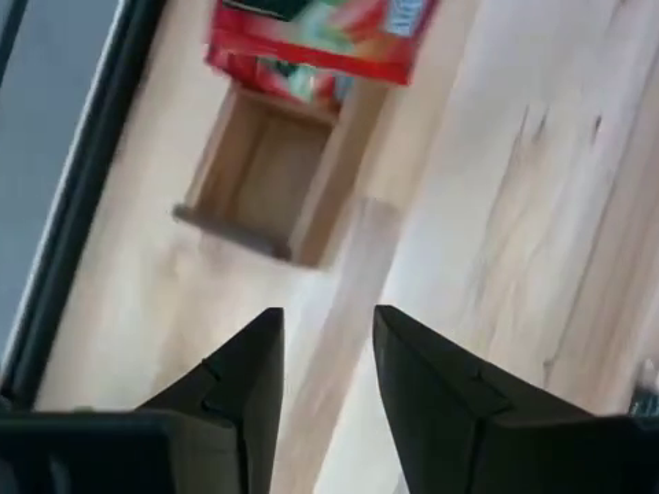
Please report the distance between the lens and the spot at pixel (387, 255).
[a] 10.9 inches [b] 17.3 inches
[a]
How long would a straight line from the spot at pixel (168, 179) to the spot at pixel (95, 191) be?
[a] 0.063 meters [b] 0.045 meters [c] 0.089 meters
[a]
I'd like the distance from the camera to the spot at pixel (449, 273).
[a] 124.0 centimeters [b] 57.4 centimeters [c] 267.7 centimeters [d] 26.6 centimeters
[d]
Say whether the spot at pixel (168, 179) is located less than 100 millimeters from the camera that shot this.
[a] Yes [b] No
[b]
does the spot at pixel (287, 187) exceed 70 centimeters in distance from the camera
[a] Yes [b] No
[b]
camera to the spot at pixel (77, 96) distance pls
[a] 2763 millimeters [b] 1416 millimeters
[b]
